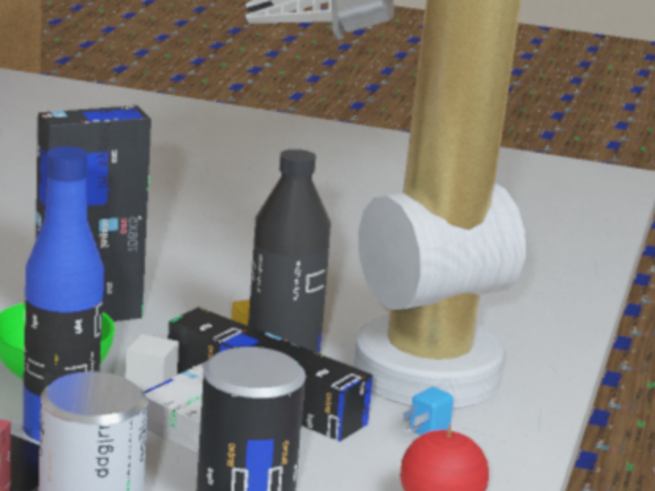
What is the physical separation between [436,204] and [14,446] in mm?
385

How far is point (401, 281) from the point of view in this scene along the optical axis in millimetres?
1521

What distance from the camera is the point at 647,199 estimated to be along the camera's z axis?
2042mm

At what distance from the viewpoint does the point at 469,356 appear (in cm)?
157.0

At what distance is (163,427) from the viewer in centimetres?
146.6

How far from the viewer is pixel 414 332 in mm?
1554

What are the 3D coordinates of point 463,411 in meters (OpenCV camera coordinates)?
(0.111, 0.136, 1.553)

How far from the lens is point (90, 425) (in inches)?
49.67

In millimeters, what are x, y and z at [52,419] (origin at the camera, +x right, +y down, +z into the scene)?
(-188, 119, 1271)

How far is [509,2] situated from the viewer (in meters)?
1.444

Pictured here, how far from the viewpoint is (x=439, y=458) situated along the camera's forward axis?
1.365 metres
